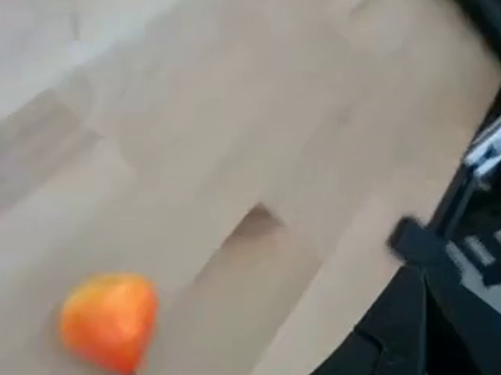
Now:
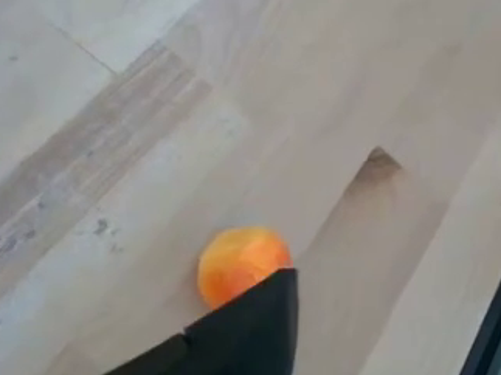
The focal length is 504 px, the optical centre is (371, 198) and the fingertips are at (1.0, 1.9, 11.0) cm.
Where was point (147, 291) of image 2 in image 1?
[6, 332]
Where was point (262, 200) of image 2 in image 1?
[138, 248]
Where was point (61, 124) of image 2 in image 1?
out of view
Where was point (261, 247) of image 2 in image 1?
[127, 294]
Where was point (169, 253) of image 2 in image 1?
[35, 295]
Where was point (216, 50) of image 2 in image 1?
[108, 103]
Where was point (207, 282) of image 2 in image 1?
[68, 327]
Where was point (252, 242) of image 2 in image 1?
[119, 289]
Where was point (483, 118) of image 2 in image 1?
[364, 182]
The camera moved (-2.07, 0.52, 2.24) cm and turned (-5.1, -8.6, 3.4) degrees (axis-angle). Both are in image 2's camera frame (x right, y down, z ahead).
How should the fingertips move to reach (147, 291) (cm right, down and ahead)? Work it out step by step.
In image 1: (6, 332)
Lens distortion: small, but the parallax is too slight for a reliable depth
Estimated depth ≈ 17.0 cm
Right of the camera = (x - centre x) × depth / focal length = (147 - 371) × 17.0 / 504 = -7.6 cm
Down from the camera = (y - centre y) × depth / focal length = (291 - 198) × 17.0 / 504 = 3.1 cm
Offset = (right, down, depth) - fingertips = (-7.6, 3.1, 17.0) - (1.0, 1.9, 11.0) = (-8.6, 1.2, 6.0) cm
Between the fingers? no
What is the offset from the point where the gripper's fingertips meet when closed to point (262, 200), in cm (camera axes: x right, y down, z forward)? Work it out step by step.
In image 1: (138, 248)
Lens distortion: small
Without the rotation = (138, 248) rotated by (5.1, 8.6, -3.4) degrees = (227, 212)
Shift in x = 227 - 262 = -35 px
Pixels from centre = 227 - 371 = -144 px
Depth = (focal length × move right - pixels from centre × move ahead) / shift = (504 × (-2.07) - (-144) × 2.24) / (-35) = (-1043.28 - (-322.56)) / (-35) = -720.72 / (-35) = 20.6 cm
Right of the camera = (x - centre x) × depth / focal length = (262 - 371) × 20.6 / 504 = -4.5 cm
Down from the camera = (y - centre y) × depth / focal length = (200 - 198) × 20.6 / 504 = 0.1 cm
Offset = (right, down, depth) - fingertips = (-4.5, 0.1, 20.6) - (1.0, 1.9, 11.0) = (-5.5, -1.8, 9.6) cm
Between the fingers? no
